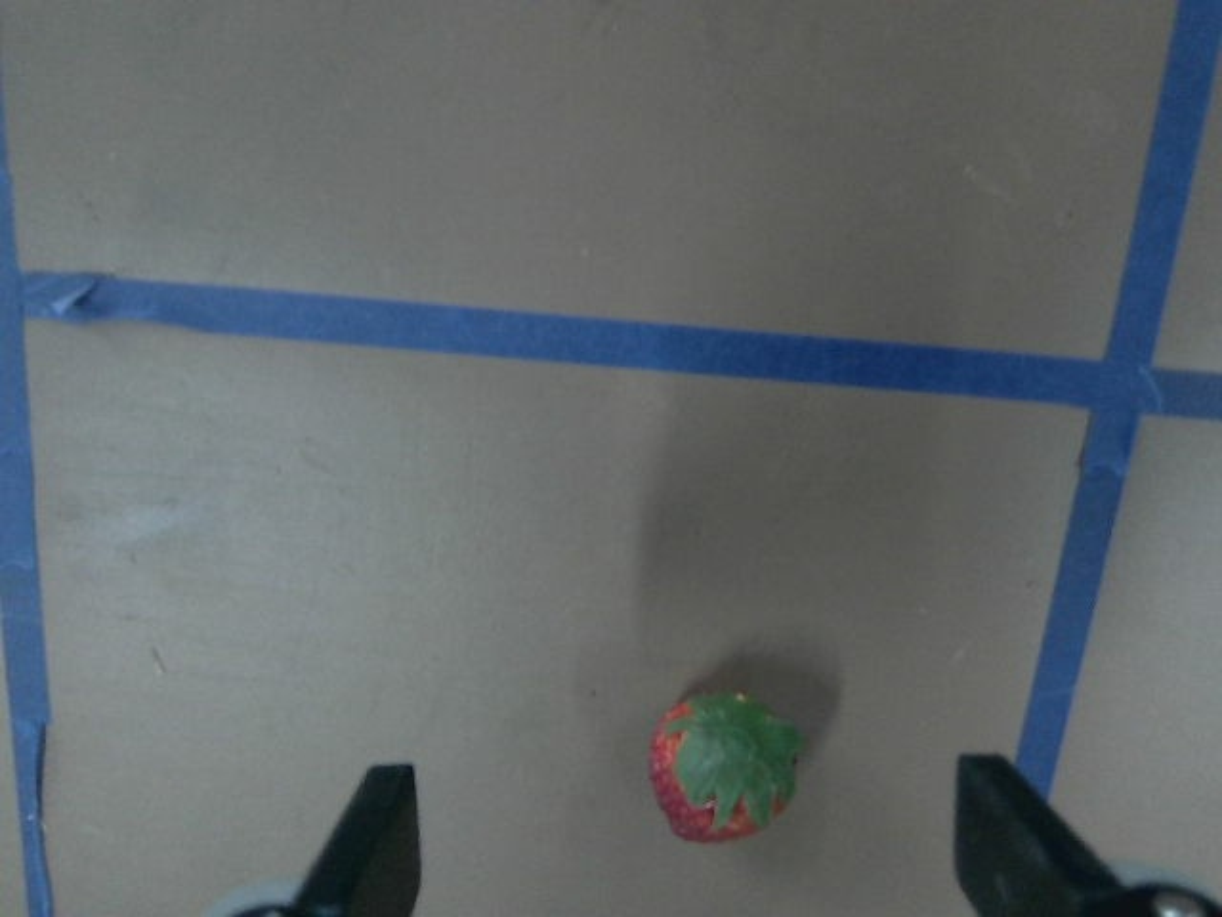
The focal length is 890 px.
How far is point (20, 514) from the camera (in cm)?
19.9
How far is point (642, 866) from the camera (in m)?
0.220
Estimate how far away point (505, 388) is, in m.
0.191
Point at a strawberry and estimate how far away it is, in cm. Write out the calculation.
Location: (722, 755)
Opposite edges: (726, 694), (726, 839)
Size in the image = 839 - 694 = 145 px
True size ~ 2.9 cm
Depth = focal length * true size / size in the image = 890 * 2.9 / 145 = 17.8 cm
